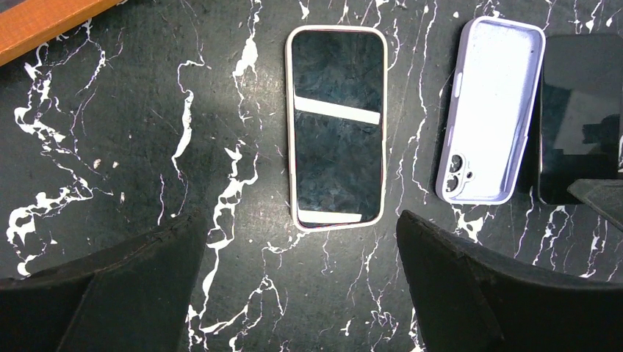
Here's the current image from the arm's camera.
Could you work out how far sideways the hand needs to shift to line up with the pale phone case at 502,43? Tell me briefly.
Maybe 16.5 centimetres to the right.
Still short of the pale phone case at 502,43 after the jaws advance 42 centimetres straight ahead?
Nope
